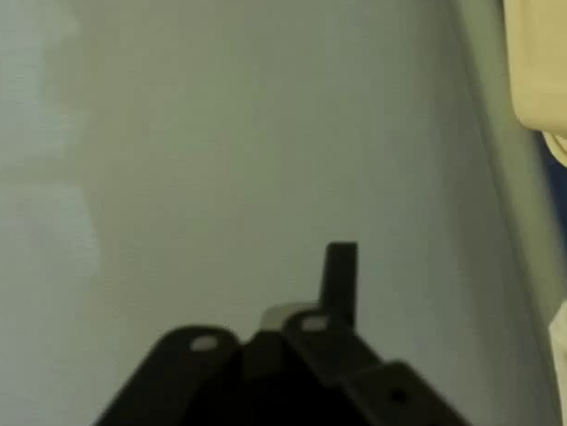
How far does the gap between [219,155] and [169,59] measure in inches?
2.77

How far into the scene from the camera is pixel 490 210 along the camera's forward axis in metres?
0.472

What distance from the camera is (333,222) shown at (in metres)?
0.461

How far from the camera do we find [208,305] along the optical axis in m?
0.449

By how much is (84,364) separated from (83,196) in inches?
4.14

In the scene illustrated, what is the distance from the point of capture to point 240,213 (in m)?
0.454

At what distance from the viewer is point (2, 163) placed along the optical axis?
43.5 centimetres

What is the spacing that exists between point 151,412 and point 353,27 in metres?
0.410

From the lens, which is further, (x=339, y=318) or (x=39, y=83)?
(x=39, y=83)

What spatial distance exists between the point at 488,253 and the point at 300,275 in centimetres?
13.7

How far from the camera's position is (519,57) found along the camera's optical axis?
0.268 m

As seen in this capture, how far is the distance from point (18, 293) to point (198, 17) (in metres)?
0.209

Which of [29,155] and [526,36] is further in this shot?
[29,155]

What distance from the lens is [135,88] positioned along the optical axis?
1.471 feet

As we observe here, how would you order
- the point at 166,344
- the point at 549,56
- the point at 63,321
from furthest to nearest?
the point at 63,321, the point at 549,56, the point at 166,344

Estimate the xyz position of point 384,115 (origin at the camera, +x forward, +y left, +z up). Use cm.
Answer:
(46.9, -7.1, 6.9)

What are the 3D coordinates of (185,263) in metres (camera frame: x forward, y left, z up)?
(0.448, 0.063, -0.033)

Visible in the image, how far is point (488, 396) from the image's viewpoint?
1.529 feet

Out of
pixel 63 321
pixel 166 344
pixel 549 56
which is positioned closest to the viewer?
pixel 166 344

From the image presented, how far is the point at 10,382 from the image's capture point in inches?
17.00

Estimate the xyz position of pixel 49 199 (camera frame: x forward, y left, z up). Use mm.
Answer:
(438, 144, 9)

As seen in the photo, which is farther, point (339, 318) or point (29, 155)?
point (29, 155)

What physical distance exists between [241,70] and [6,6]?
14.7 cm
